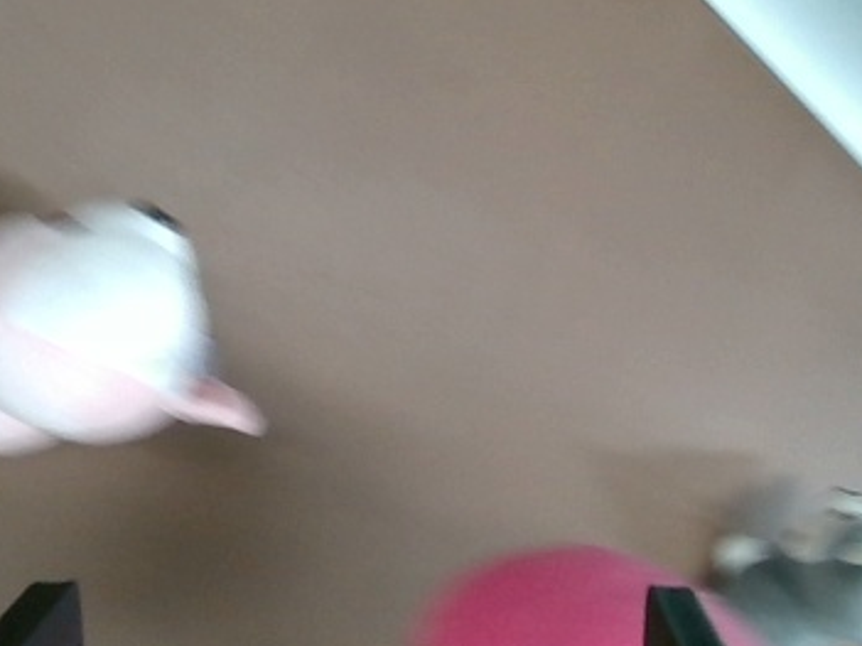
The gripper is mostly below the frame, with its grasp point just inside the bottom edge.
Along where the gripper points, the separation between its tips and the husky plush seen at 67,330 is 0.232 meters.
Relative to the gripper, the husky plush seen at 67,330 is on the left.
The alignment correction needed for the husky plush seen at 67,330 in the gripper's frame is 0.137 meters left and 0.021 meters up.
